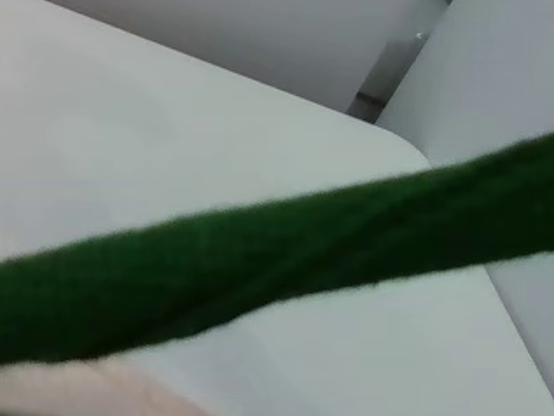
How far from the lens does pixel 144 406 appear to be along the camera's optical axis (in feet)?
1.299

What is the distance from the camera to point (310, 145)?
64.9 centimetres

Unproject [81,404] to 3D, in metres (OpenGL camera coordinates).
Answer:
(-0.070, -0.071, -0.380)

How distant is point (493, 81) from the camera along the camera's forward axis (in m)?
0.686

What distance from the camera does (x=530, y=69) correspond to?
0.654 metres

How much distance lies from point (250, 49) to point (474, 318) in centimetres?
27.4

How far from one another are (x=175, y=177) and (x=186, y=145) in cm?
3.7

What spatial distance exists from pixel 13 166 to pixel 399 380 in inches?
8.02

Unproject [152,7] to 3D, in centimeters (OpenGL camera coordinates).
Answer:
(-8.3, 13.5, -71.0)

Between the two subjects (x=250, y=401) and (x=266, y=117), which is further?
(x=266, y=117)

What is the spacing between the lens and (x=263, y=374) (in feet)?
1.471

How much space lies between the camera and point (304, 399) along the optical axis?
450mm

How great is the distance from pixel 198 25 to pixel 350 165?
0.158 meters

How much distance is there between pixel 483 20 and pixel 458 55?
2.9 centimetres

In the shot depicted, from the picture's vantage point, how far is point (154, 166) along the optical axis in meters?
0.542

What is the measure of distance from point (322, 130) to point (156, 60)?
0.378 feet

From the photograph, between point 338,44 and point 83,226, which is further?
point 338,44

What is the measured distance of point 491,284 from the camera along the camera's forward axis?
0.620m

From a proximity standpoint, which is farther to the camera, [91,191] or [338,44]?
[338,44]

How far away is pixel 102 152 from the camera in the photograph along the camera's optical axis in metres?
0.528

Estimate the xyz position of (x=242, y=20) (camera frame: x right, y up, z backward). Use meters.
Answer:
(-0.024, 0.131, -0.734)
